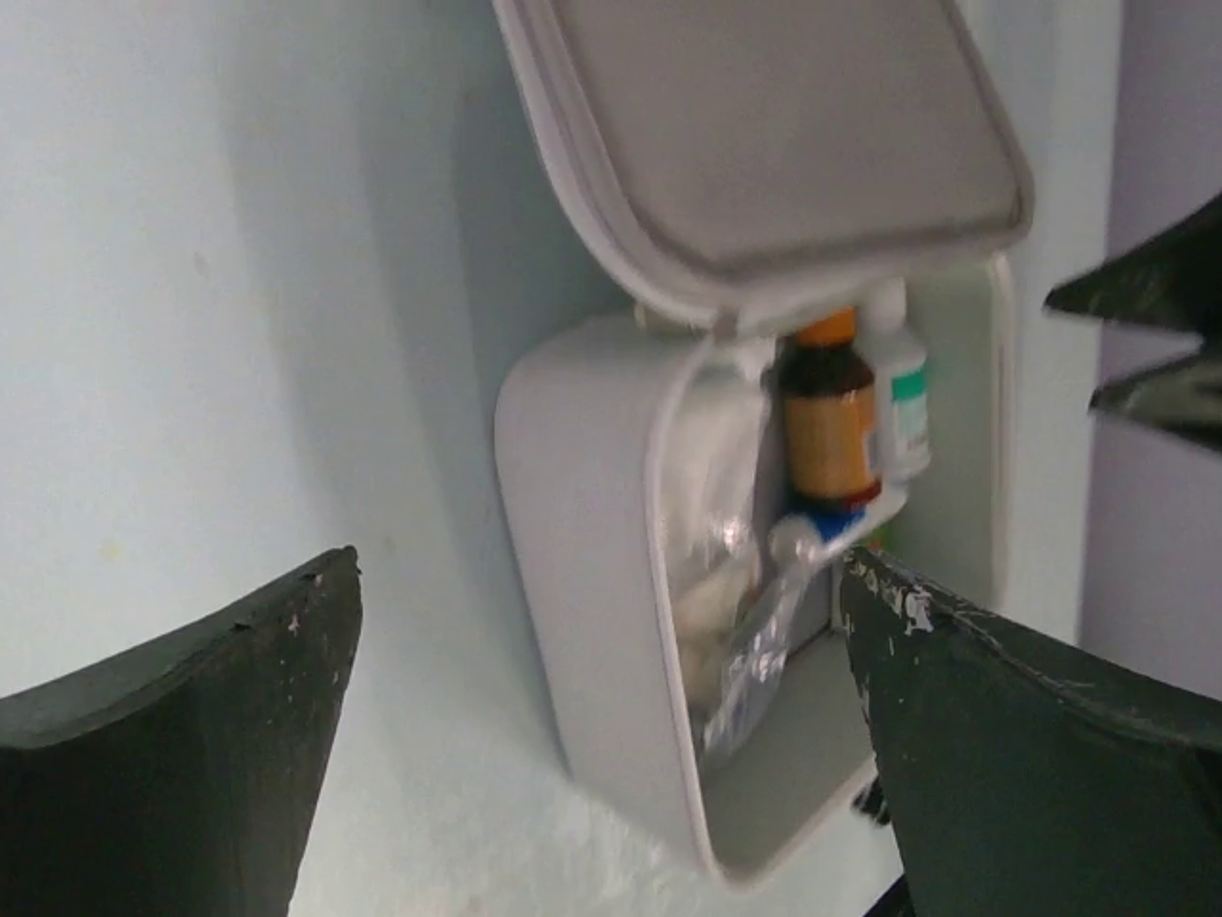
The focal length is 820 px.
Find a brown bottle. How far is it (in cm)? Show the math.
Position in the image: (827, 377)
Endpoints: (783, 414), (872, 408)
Size in pixels = sqrt((872 - 783)^2 + (414 - 408)^2) = 89 px
Real size ≈ 4.2 cm
Distance = focal length * real size / size in pixels = 820 * 4.2 / 89 = 38.7 cm
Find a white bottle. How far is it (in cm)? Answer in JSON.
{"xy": [894, 352], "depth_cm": 40.9}
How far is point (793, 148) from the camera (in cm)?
28.0
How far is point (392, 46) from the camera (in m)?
0.263
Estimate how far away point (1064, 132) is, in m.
0.610
